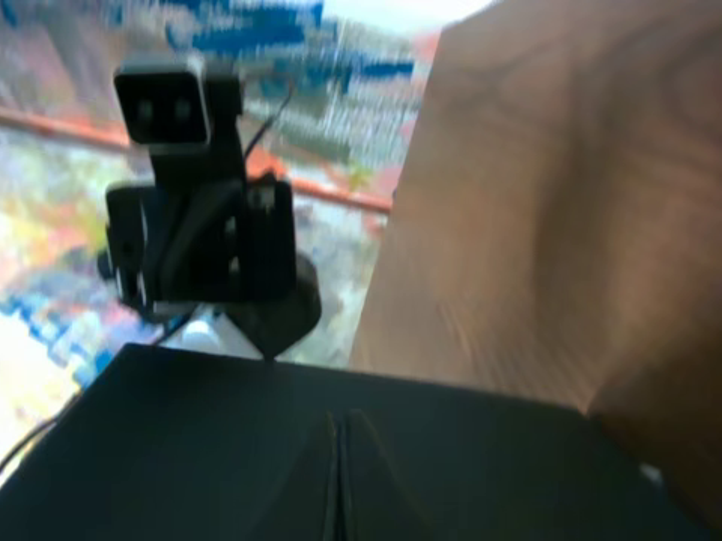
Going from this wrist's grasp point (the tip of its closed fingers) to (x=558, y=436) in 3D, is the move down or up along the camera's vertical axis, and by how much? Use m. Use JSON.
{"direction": "down", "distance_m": 0.048}

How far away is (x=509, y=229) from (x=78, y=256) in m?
1.10

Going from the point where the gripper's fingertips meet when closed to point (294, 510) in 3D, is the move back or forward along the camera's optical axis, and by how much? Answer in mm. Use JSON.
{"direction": "back", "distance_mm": 33}

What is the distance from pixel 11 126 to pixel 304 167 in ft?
2.17

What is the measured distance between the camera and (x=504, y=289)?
16.59 inches

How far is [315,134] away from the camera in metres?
1.11

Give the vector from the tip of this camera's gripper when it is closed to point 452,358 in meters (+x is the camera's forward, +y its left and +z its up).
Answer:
(0.402, -0.097, -0.054)

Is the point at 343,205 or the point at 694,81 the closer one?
the point at 694,81

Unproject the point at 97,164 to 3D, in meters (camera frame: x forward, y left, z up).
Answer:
(1.088, 0.610, 0.245)

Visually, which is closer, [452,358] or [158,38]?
[452,358]

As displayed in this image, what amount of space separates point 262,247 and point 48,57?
1.05 meters

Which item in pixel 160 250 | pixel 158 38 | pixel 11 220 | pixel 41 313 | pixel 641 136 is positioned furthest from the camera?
pixel 41 313

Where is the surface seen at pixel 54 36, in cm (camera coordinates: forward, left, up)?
(97.7, 64.2, 49.1)

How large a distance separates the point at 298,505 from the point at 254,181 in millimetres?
226

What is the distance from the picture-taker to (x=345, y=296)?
1.26 m

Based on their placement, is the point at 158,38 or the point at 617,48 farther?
the point at 158,38

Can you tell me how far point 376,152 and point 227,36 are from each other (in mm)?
406

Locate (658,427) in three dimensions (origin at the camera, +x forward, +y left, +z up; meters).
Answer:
(0.242, -0.142, -0.076)

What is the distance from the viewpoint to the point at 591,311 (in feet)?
1.00

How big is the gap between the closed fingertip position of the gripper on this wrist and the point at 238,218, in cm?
18.6

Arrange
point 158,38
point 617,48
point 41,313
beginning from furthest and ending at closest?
point 41,313 → point 158,38 → point 617,48

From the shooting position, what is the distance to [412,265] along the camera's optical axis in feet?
2.30

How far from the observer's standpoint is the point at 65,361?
49.43 inches

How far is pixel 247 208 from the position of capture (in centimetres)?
26.2

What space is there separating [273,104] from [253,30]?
153mm

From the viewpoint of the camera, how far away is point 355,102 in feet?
3.57

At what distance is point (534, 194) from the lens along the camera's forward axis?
1.322 feet
